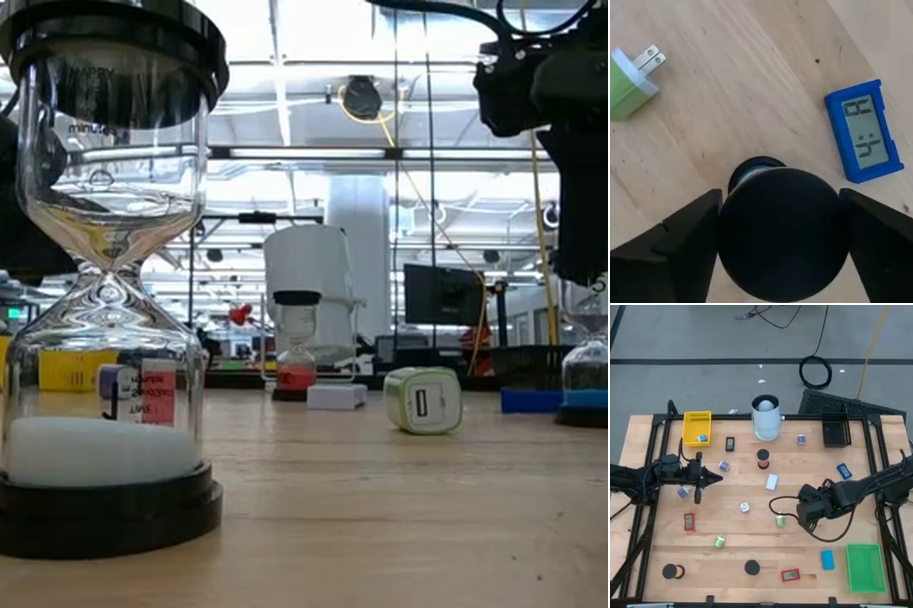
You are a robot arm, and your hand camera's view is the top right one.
shallower of the blue clock located at (x=863, y=130) and the black top cap located at (x=783, y=231) = The black top cap
approx. length of the blue clock located at (x=863, y=130) = 6.2cm
true width of the blue clock located at (x=863, y=130) = 3.5cm
